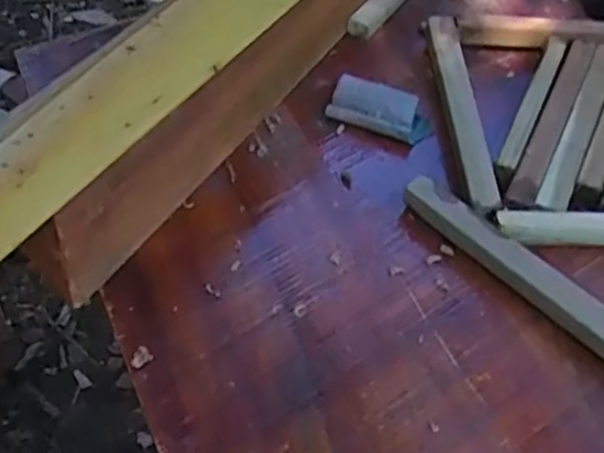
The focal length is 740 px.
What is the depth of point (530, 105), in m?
0.348
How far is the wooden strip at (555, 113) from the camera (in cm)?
34.4
